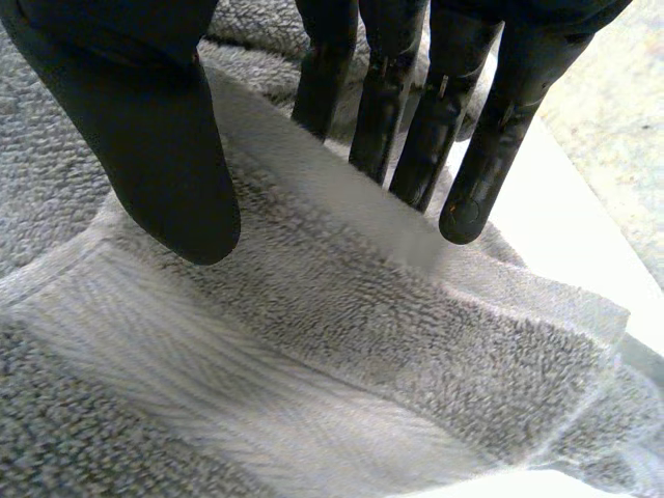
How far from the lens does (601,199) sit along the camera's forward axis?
1.941 ft

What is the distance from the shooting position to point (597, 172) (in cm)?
60.2

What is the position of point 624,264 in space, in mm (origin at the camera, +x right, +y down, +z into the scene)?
(362, 23, 496)

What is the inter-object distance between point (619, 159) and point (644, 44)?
0.551ft

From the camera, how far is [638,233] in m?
0.545

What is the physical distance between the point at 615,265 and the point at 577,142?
24.7cm

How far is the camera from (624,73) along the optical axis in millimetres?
595

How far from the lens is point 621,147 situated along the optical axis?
58.0 centimetres

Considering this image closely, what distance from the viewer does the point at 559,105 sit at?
2.193 feet

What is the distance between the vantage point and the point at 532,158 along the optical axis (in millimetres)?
552

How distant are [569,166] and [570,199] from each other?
0.358 ft

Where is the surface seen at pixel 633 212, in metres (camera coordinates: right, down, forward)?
(0.419, -0.046, 0.556)

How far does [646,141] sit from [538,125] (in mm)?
153

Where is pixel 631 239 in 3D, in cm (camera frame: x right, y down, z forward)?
(41.2, -0.9, 55.0)

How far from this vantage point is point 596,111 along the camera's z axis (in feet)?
2.032

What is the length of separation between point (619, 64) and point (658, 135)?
0.133 metres

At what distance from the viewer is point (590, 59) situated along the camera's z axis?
2.096 feet
